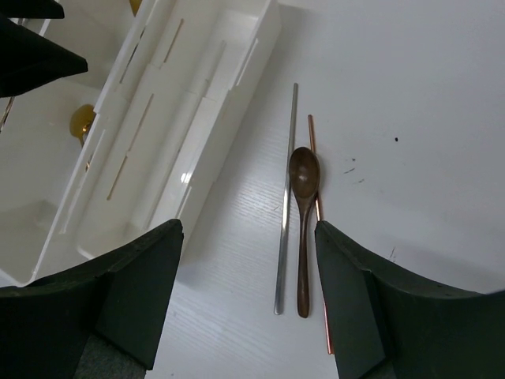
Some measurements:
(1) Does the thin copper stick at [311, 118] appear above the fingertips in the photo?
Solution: yes
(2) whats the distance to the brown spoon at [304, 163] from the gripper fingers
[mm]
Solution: 159 mm
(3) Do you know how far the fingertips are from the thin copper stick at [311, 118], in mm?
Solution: 197 mm
